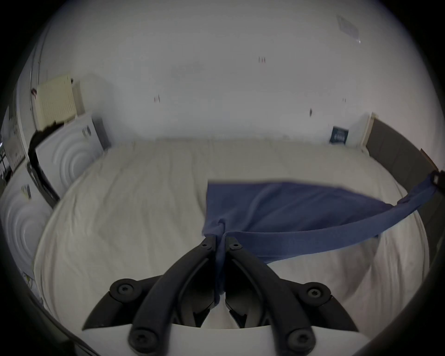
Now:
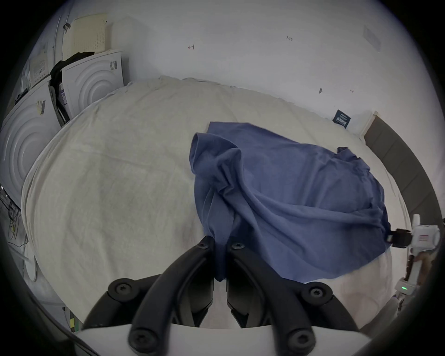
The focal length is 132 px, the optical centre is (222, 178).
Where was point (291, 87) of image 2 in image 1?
[277, 119]
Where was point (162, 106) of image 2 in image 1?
[124, 215]
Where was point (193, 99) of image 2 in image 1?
[156, 193]
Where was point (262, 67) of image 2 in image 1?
[237, 104]
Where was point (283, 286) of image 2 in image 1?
on the gripper
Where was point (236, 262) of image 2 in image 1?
on the gripper
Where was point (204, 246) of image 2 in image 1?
on the gripper
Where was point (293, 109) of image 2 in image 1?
[283, 155]
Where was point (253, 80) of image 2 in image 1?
[232, 123]
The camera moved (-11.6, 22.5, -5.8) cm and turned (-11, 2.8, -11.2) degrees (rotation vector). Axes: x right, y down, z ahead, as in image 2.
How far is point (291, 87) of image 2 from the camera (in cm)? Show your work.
Match in image 1: (277, 119)
Lens distortion: too large to triangulate
Depth: about 71.6 cm
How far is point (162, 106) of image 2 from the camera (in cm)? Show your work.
Match in image 1: (124, 215)
Lens distortion: too large to triangulate
Depth: about 36.5 cm
